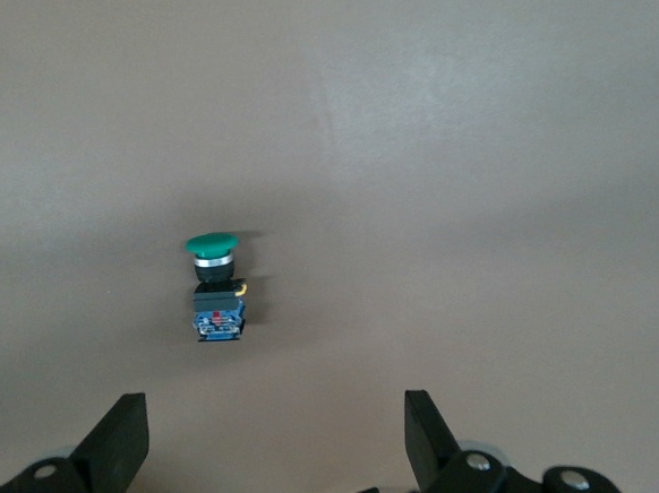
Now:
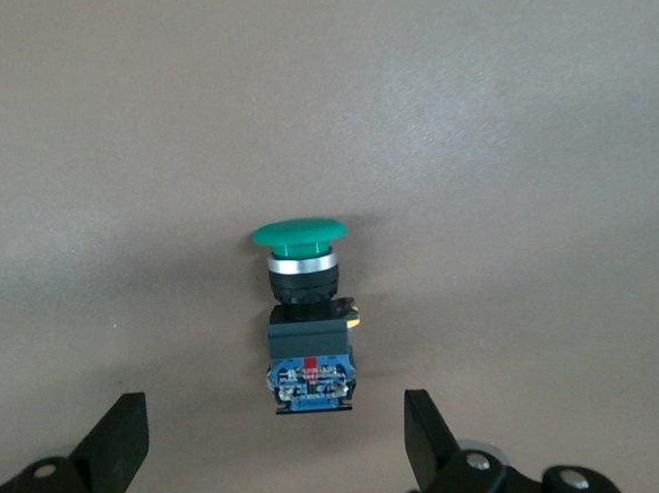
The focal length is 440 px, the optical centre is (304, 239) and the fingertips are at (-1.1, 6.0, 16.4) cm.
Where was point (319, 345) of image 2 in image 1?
[222, 305]
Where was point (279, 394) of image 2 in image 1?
[200, 330]
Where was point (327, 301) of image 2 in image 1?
[227, 280]
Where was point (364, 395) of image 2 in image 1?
[247, 332]
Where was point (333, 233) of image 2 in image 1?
[230, 244]
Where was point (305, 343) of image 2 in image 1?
[214, 303]
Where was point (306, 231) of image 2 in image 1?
[214, 243]
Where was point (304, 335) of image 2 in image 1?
[213, 299]
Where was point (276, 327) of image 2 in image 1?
[198, 294]
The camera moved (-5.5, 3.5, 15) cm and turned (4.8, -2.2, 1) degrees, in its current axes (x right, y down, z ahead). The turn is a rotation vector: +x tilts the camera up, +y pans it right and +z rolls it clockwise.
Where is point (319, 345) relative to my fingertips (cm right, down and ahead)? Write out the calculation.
Match in image 1: (222, 305)
Lens distortion: small
With the camera's turn undone = (222, 305) rotated by (-4.8, 2.2, -1) degrees = (240, 344)
Disparity in x = 240 - 319 = -79 px
Pixels from centre = 240 - 304 = -64 px
Depth = (focal length * move right - pixels from centre * move ahead) / disparity = (440 * (-5.5) - (-64) * 15) / (-79) = (-2420 - (-960)) / (-79) = -1460 / (-79) = 18.5 cm
Right of the camera = (x - centre x) * depth / focal length = (319 - 304) * 18.5 / 440 = 0.6 cm
Down from the camera = (y - centre y) * depth / focal length = (345 - 239) * 18.5 / 440 = 4.5 cm
Offset = (right, down, depth) - fingertips = (0.6, 4.5, 18.5) - (-1.1, 6.0, 16.4) = (1.7, -1.5, 2.1) cm
Is that point where the fingertips would close? no
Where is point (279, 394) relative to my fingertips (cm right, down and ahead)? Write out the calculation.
Match in image 1: (200, 330)
Lens distortion: small
With the camera's turn undone = (200, 330) rotated by (-4.8, 2.2, -1) degrees = (218, 370)
Disparity in x = 218 - 279 = -61 px
Pixels from centre = 218 - 304 = -86 px
Depth = (focal length * move right - pixels from centre * move ahead) / disparity = (440 * (-5.5) - (-86) * 15) / (-61) = (-2420 - (-1290)) / (-61) = -1130 / (-61) = 18.5 cm
Right of the camera = (x - centre x) * depth / focal length = (279 - 304) * 18.5 / 440 = -1.1 cm
Down from the camera = (y - centre y) * depth / focal length = (394 - 239) * 18.5 / 440 = 6.5 cm
Offset = (right, down, depth) - fingertips = (-1.1, 6.5, 18.5) - (-1.1, 6.0, 16.4) = (0.0, 0.5, 2.1) cm
Is that point where the fingertips would close? no
